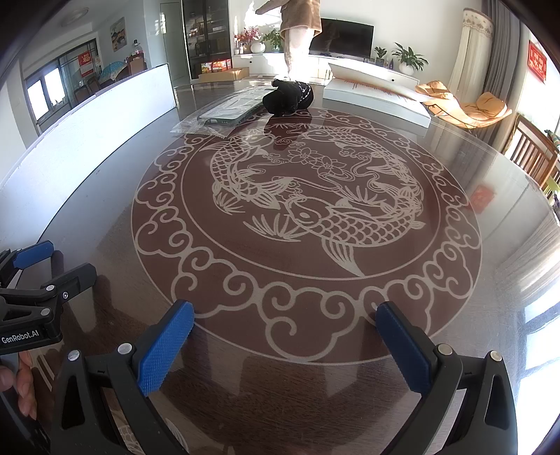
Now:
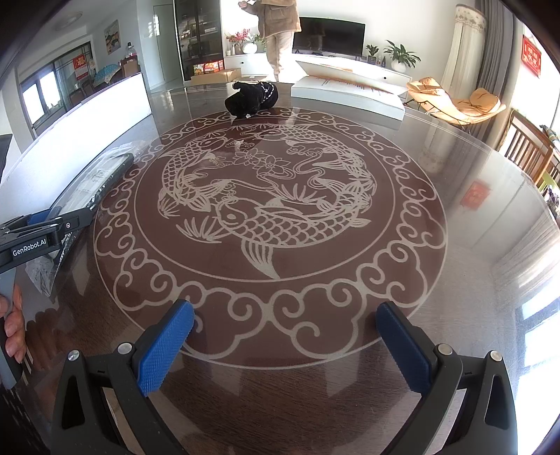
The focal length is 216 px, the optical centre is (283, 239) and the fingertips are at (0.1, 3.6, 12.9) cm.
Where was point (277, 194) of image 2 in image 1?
[343, 194]
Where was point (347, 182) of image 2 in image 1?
[400, 187]
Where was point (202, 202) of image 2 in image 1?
[267, 198]
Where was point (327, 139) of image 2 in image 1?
[371, 144]
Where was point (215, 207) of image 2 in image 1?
[284, 204]
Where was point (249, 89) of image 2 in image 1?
[289, 87]
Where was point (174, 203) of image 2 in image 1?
[234, 199]
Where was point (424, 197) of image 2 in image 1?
[460, 203]
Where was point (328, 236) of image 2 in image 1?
[396, 236]
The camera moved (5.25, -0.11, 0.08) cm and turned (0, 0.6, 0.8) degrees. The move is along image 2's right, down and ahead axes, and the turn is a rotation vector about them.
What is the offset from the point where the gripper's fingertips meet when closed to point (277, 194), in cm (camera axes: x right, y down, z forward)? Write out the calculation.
Same point in image 1: (343, 194)
Lens distortion: small
With the camera's turn undone = (343, 194) rotated by (0, -0.6, -0.8) degrees = (340, 193)
Shift in x = 340 − 277 = 63 px
Pixels from centre = 340 − 283 = 57 px
Depth = (focal length × move right − pixels from centre × move ahead) / shift = (216 × 5.25 − 57 × 0.08) / 63 = (1134 − 4.56) / 63 = 1129.44 / 63 = 17.9 cm
Right of the camera ≈ -0.5 cm
Down from the camera ≈ -3.9 cm
From the fingertips = (right, down, depth) − fingertips = (-0.5, -3.9, 17.9) − (0.1, 3.6, 12.9) = (-0.6, -7.5, 5.0) cm
Is that point where the fingertips would close? no
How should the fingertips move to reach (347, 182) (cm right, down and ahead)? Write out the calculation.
Same point in image 1: (400, 187)
Lens distortion: too large to triangulate
Depth by eye ≈ 18.3 cm
Right of the camera ≈ 5.7 cm
Down from the camera ≈ -5.2 cm
From the fingertips = (right, down, depth) − fingertips = (5.7, -5.2, 18.3) − (0.1, 3.6, 12.9) = (5.6, -8.8, 5.4) cm
Is that point where the fingertips would close? no
